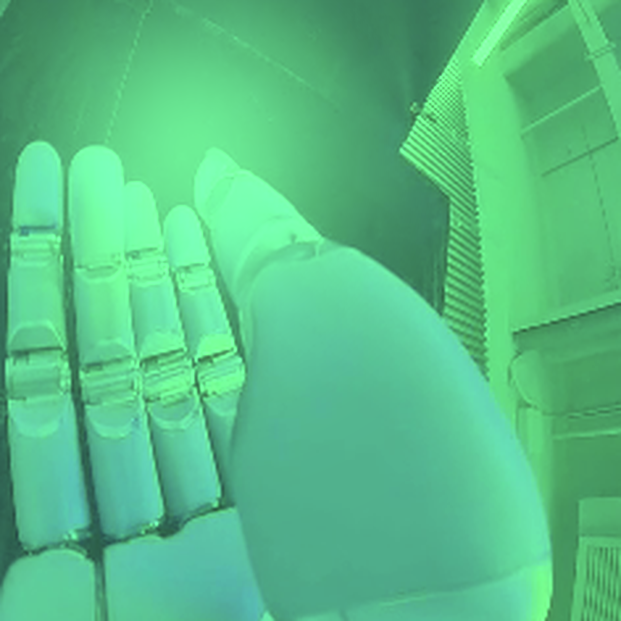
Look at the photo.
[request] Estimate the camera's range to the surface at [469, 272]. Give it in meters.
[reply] 1.41
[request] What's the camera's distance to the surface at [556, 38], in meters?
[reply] 1.88
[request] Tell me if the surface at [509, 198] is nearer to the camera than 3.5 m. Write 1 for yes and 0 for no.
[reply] 1
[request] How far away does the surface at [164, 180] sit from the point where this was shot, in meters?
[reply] 0.75
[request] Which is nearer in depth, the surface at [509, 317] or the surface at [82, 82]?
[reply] surface at [82, 82]
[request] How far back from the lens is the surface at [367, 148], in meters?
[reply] 1.09
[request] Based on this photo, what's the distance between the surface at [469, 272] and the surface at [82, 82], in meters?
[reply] 1.45
